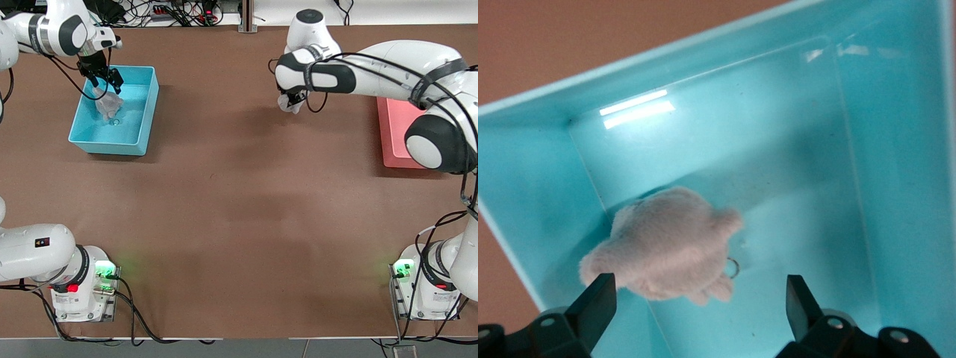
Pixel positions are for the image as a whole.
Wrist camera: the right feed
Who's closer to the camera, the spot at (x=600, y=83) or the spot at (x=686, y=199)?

The spot at (x=600, y=83)

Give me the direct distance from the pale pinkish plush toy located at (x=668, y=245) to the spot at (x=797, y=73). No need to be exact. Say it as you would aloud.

Sixteen centimetres

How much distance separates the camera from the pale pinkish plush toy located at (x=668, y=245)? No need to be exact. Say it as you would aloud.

Eighteen centimetres

